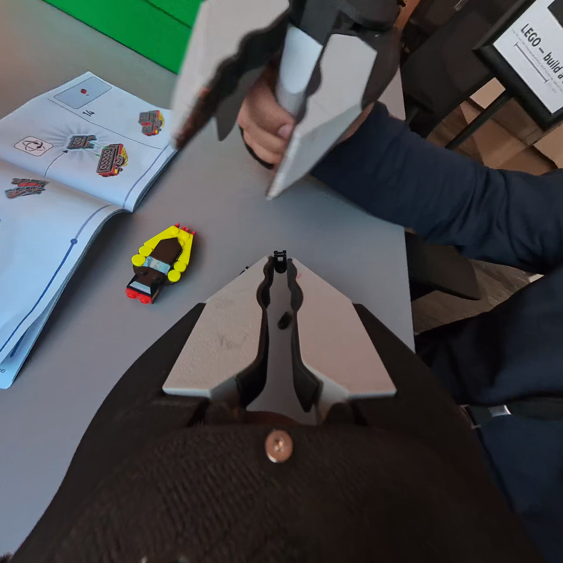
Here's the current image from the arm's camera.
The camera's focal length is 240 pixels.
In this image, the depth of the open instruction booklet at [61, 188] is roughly 151 mm.
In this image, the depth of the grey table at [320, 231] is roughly 255 mm.
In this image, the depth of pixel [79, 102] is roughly 205 mm.
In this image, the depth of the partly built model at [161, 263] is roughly 158 mm.
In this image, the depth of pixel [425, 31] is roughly 2172 mm.
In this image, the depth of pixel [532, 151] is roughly 3864 mm.
